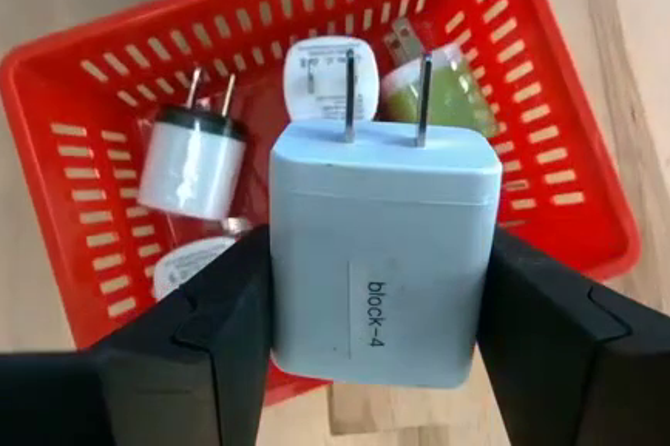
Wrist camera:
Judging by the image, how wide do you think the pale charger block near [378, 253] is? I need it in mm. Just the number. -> 37
